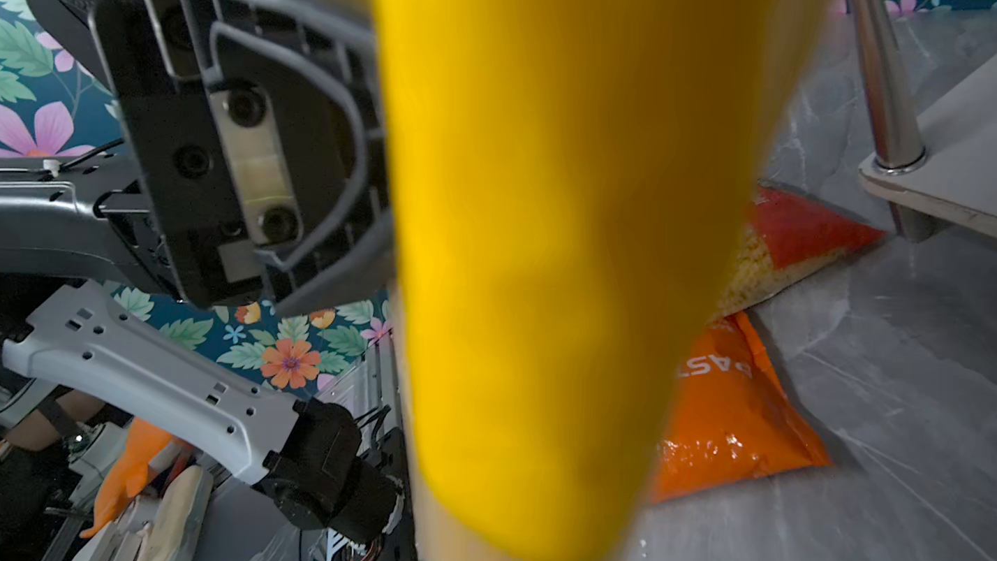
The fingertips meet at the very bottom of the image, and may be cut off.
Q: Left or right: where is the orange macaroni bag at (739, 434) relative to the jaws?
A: Right
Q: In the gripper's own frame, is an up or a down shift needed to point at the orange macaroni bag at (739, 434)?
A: Down
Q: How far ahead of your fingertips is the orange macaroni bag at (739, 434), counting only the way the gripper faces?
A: 157 millimeters
